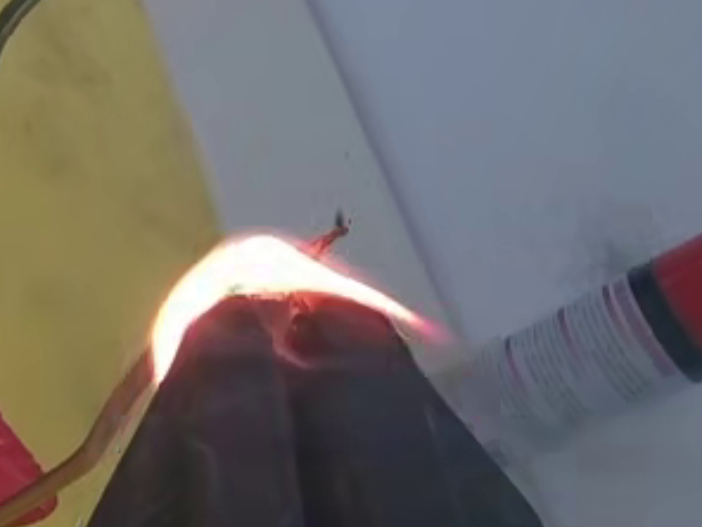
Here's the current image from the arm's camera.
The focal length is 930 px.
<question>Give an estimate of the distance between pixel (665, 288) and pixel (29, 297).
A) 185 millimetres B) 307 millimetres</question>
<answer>B) 307 millimetres</answer>
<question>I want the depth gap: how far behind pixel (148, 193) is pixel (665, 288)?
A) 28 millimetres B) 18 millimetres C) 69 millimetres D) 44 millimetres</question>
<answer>C) 69 millimetres</answer>
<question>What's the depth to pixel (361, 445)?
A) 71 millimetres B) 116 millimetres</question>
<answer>A) 71 millimetres</answer>
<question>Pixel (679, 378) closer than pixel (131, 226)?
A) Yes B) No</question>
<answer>B) No</answer>
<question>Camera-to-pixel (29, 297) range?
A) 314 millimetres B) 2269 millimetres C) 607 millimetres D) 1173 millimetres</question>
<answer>A) 314 millimetres</answer>
